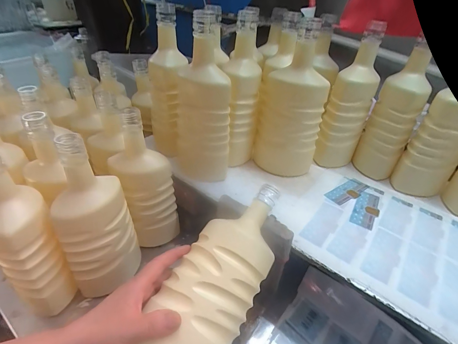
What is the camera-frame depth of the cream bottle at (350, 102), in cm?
47.2
